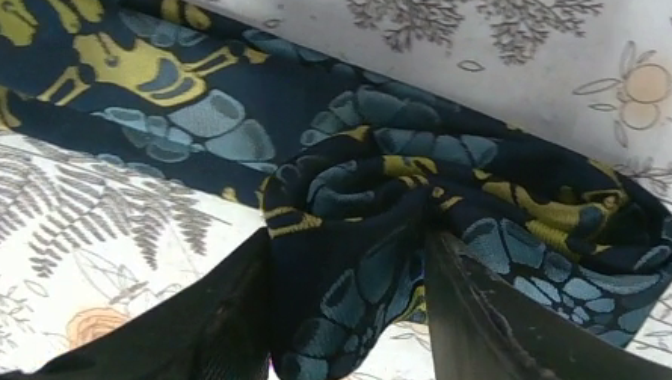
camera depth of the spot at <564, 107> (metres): 0.156
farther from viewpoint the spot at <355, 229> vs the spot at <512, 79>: spot at <512, 79>
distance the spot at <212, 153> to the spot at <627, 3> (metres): 0.108
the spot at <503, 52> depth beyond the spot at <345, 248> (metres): 0.022
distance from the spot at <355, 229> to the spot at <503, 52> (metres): 0.058
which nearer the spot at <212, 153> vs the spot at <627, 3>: spot at <627, 3>
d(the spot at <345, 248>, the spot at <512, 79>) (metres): 0.061
